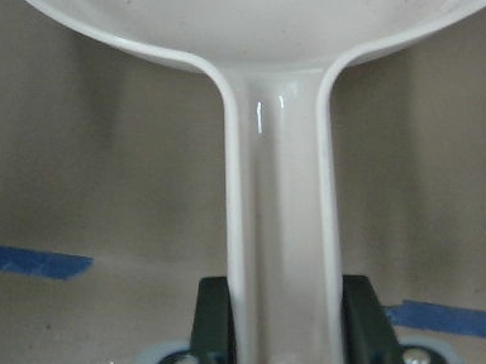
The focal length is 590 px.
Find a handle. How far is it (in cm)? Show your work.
Location: (280, 192)
Opposite edges: (228, 239), (337, 235)
Apparent size = sqrt((337 - 228)^2 + (239 - 235)^2) = 109 px
Physical size ≈ 2.8 cm
Depth = focal length * physical size / apparent size = 590 * 2.8 / 109 = 15.2 cm
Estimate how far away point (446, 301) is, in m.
0.23
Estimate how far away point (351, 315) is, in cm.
13.7
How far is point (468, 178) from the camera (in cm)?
23.4
